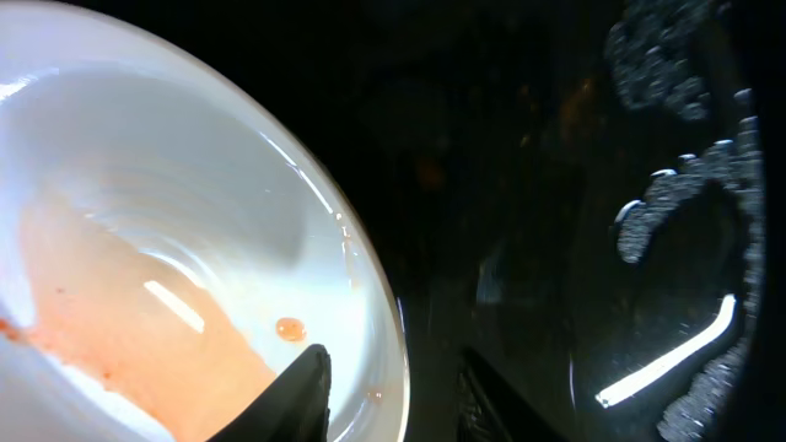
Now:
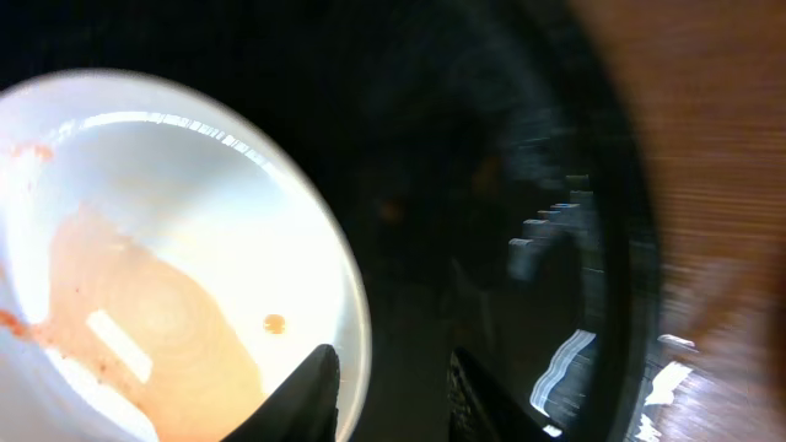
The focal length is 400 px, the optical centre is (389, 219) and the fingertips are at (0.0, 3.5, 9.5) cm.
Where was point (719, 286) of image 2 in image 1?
out of view
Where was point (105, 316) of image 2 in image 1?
[97, 319]
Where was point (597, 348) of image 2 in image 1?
[743, 358]
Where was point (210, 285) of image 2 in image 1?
[207, 283]
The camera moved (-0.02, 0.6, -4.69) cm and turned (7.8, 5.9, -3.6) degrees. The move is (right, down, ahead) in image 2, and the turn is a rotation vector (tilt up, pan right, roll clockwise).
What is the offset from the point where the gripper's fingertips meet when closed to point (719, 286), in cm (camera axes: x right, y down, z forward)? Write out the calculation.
In image 1: out of view, so can't triangulate
Estimated depth ≈ 14.9 cm
Right of the camera ≈ 12.5 cm
Down from the camera ≈ 2.5 cm
From the fingertips = (right, down, depth) − fingertips = (12.5, 2.5, 14.9) − (0.0, 3.5, 9.5) = (12.5, -1.0, 5.4) cm
Is that point where the fingertips would close? no
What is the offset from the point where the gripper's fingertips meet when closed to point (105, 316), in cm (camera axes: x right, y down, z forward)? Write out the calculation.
In image 1: (97, 319)
Lens distortion: small
Corrected for the turn = (97, 319) rotated by (-7.8, -5.9, 3.6) degrees = (4, 369)
Shift in x = 4 − 105 = -101 px
Pixels from centre = 4 − 389 = -385 px
Depth = (focal length × move right − pixels from centre × move ahead) ÷ shift = (400 × (-0.02) − (-385) × (-4.69)) ÷ (-101) = (-8 − 1805.65) ÷ (-101) = -1813.65 ÷ (-101) = 18.0 cm
Right of the camera ≈ -13.0 cm
Down from the camera ≈ 4.4 cm
From the fingertips = (right, down, depth) − fingertips = (-13.0, 4.4, 18.0) − (0.0, 3.5, 9.5) = (-13.0, 0.9, 8.5) cm
Is that point where the fingertips would close? no
